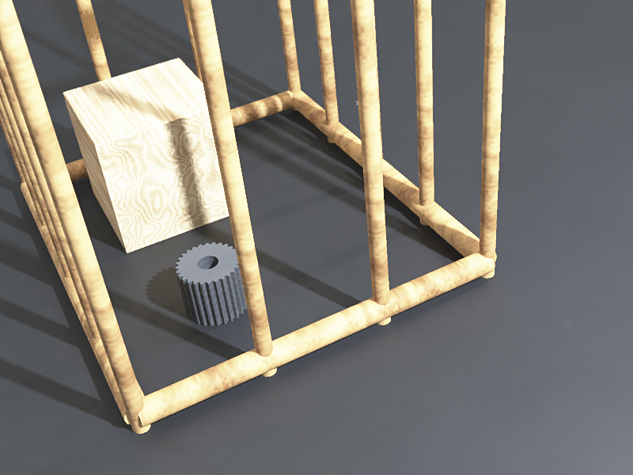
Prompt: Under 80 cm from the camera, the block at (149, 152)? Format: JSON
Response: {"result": true}

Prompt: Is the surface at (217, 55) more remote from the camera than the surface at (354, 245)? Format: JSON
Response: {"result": false}

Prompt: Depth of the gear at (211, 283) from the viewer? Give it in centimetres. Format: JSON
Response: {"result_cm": 33.7}

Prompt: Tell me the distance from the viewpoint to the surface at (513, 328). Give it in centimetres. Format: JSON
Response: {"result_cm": 33.2}

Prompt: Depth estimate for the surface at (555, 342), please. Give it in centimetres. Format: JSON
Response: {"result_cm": 32.4}

